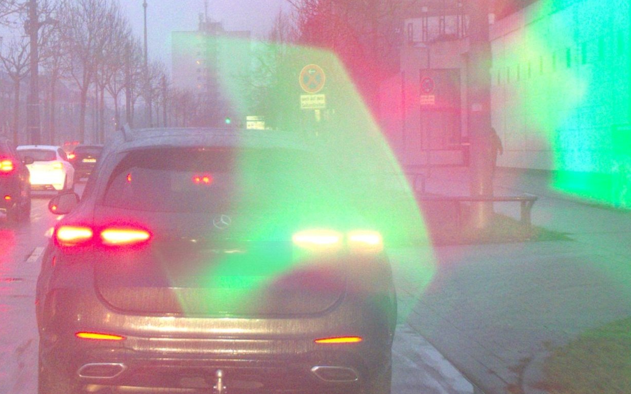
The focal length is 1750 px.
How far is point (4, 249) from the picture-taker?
809 centimetres

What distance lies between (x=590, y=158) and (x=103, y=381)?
4337cm

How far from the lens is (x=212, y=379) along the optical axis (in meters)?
8.11

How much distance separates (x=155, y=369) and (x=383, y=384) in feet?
3.51

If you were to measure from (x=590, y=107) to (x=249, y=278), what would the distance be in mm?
42981

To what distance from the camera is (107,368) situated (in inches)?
321

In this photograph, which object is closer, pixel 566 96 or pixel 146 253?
pixel 146 253

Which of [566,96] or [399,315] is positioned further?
[566,96]

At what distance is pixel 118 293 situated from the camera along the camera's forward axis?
8.19m

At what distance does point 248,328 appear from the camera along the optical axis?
27.0ft

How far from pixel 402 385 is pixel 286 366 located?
55cm

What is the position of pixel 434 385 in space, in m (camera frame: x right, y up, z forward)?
(0.56, -0.88, 8.23)

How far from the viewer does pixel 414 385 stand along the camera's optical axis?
27.2 ft

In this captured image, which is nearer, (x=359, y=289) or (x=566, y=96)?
(x=359, y=289)

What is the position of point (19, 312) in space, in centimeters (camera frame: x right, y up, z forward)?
(-137, -53, 805)

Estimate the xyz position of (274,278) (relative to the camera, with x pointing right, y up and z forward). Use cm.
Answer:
(-19, -38, 823)

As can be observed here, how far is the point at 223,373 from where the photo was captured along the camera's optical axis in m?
8.11

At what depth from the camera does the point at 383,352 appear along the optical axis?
826 cm

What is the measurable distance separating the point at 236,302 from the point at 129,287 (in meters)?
0.51

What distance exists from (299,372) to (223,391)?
1.21ft

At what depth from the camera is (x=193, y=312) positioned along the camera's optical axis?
8.20 metres
